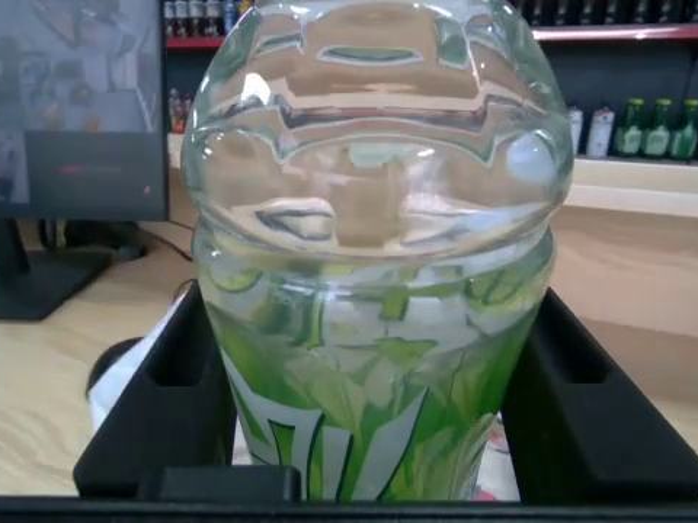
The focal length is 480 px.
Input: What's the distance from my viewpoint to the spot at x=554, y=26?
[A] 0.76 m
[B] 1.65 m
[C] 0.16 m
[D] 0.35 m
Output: B
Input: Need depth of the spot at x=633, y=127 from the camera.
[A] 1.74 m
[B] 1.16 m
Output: A
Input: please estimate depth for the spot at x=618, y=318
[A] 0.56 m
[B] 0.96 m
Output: A
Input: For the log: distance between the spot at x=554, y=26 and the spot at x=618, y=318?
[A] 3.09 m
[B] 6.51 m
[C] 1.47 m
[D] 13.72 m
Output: C
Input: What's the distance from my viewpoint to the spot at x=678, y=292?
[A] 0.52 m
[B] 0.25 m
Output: A
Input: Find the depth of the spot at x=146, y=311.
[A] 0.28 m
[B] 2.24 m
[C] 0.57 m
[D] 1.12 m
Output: C
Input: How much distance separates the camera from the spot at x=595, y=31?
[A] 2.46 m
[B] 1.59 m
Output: B
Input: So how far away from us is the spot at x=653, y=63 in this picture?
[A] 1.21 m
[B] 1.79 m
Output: B
